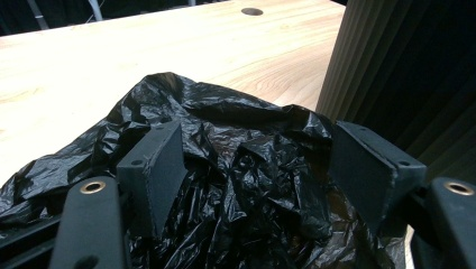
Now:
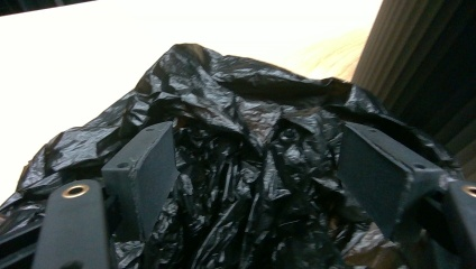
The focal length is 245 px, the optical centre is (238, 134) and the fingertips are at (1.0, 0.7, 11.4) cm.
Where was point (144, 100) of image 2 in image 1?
[115, 129]
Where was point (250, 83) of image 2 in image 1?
[219, 110]
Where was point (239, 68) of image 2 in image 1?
[208, 97]
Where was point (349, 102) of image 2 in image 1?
[306, 128]
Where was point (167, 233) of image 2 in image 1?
[133, 257]
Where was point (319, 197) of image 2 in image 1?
[279, 217]
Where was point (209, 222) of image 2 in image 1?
[174, 245]
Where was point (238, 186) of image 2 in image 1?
[204, 209]
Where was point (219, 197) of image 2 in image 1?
[184, 220]
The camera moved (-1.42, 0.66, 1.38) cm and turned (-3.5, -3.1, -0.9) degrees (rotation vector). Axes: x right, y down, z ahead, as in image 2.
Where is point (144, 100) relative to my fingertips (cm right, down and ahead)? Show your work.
In image 1: (115, 129)
Lens distortion: small
With the camera's turn undone = (115, 129) rotated by (3.5, 3.1, 0.9) degrees = (131, 113)
Shift in x = 131 - 144 = -13 px
Pixels from centre = 131 - 238 = -107 px
Depth = (focal length * move right - pixels from centre * move ahead) / shift = (245 * (-1.42) - (-107) * 1.38) / (-13) = (-347.9 - (-147.66)) / (-13) = -200.24 / (-13) = 15.4 cm
Right of the camera = (x - centre x) * depth / focal length = (144 - 238) * 15.4 / 245 = -5.9 cm
Down from the camera = (y - centre y) * depth / focal length = (100 - 134) * 15.4 / 245 = -2.1 cm
Offset = (right, down, depth) - fingertips = (-5.9, -2.1, 15.4) - (1.0, 0.7, 11.4) = (-6.9, -2.8, 4.0) cm
Between the fingers? no
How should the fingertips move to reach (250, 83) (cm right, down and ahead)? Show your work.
In image 1: (219, 110)
Lens distortion: small
With the camera's turn undone = (219, 110) rotated by (3.5, 3.1, 0.9) degrees = (233, 95)
Shift in x = 233 - 250 = -17 px
Pixels from centre = 233 - 238 = -5 px
Depth = (focal length * move right - pixels from centre * move ahead) / shift = (245 * (-1.42) - (-5) * 1.38) / (-17) = (-347.9 - (-6.9)) / (-17) = -341 / (-17) = 20.1 cm
Right of the camera = (x - centre x) * depth / focal length = (250 - 238) * 20.1 / 245 = 1.0 cm
Down from the camera = (y - centre y) * depth / focal length = (83 - 134) * 20.1 / 245 = -4.2 cm
Offset = (right, down, depth) - fingertips = (1.0, -4.2, 20.1) - (1.0, 0.7, 11.4) = (0.0, -4.9, 8.7) cm
Between the fingers? no
